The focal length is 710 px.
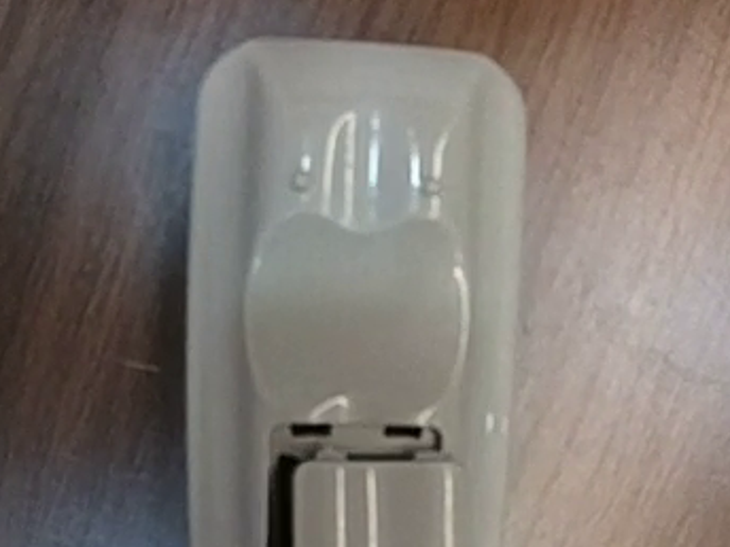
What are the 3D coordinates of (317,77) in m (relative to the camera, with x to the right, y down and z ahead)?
(-0.007, -0.027, 0.097)

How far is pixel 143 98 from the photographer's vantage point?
0.377 ft

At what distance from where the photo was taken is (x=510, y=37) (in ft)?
0.393

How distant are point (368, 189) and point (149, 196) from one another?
0.041 meters

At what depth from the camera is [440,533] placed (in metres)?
0.087

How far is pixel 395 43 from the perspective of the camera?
0.118 meters

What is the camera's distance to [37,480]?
113 mm

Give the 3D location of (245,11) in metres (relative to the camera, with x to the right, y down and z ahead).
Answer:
(-0.020, -0.045, 0.116)

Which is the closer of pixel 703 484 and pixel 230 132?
pixel 230 132

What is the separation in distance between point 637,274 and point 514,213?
3.5 cm

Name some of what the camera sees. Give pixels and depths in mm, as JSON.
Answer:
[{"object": "remote", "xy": [363, 280], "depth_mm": 95}]

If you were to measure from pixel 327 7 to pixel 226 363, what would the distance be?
0.063m

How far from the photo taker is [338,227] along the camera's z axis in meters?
0.095

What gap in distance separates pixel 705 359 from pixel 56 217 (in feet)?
0.387

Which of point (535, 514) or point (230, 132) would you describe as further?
point (535, 514)

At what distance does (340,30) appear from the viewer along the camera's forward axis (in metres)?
0.118

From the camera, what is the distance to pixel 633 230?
0.121 metres
